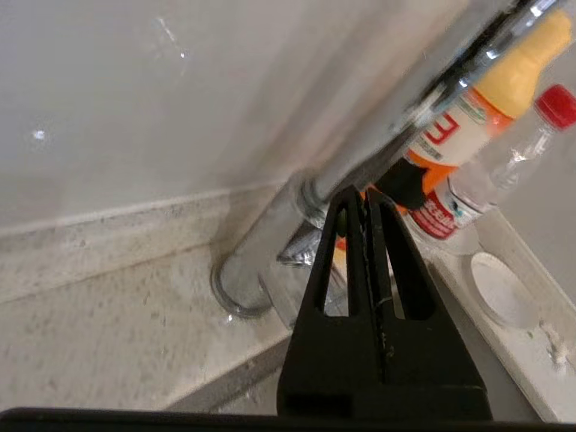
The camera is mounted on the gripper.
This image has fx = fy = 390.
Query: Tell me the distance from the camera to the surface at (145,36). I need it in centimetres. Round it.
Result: approximately 16 cm
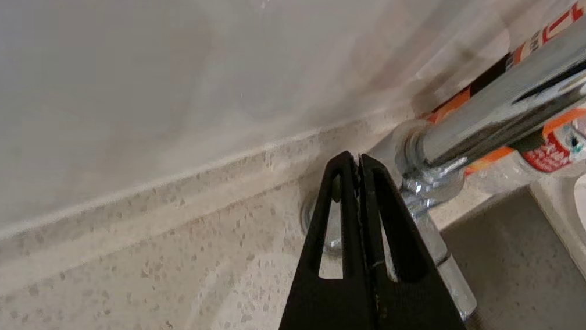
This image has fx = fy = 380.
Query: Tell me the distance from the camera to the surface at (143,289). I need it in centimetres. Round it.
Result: approximately 21 cm
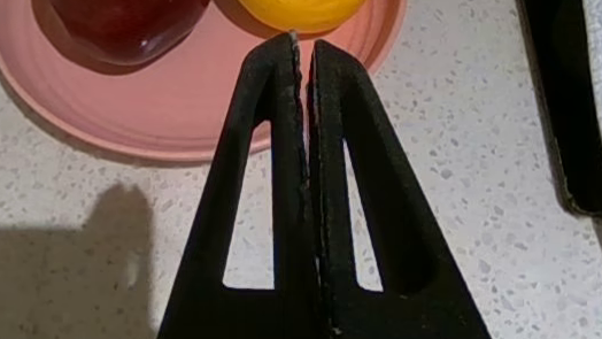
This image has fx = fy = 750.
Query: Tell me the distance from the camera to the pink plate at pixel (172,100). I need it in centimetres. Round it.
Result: approximately 32 cm
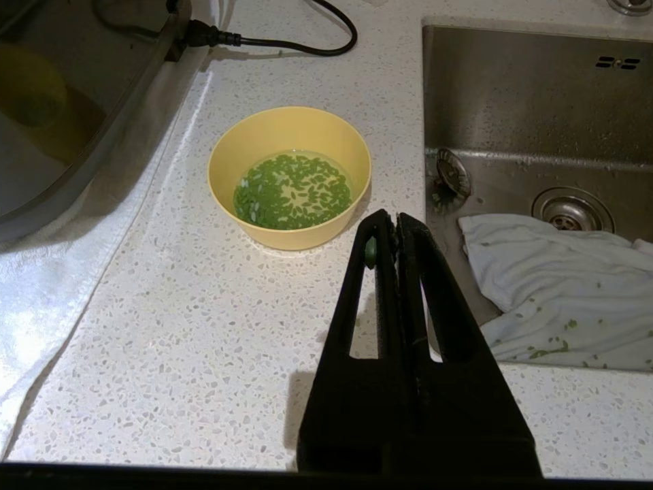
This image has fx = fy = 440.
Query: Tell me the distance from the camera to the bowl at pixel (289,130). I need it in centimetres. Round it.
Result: approximately 33 cm
